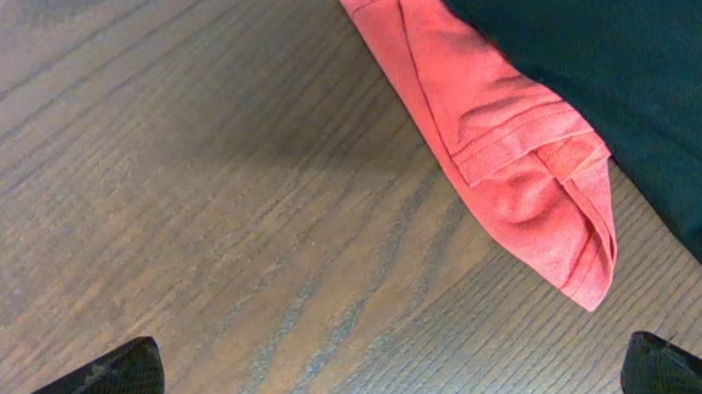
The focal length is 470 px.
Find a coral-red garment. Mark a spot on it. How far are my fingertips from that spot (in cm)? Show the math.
Where the fingertips would meet: pixel (387, 375), depth ≈ 9.5 cm
Coral-red garment: pixel (519, 149), depth ≈ 21.3 cm
Forward = object depth - fingertip depth = 21.3 - 9.5 = 11.8 cm
Right of the fingertips ≈ 5.9 cm
Down from the fingertips ≈ -5.9 cm
Distance = √(forward² + right² + down²) = √(11.8² + 5.9² + (-5.9)²) = 14.5 cm
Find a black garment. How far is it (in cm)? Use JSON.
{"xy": [686, 38], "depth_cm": 22.7}
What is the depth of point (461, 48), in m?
0.228
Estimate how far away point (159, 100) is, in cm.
25.3
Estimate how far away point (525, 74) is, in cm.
22.2
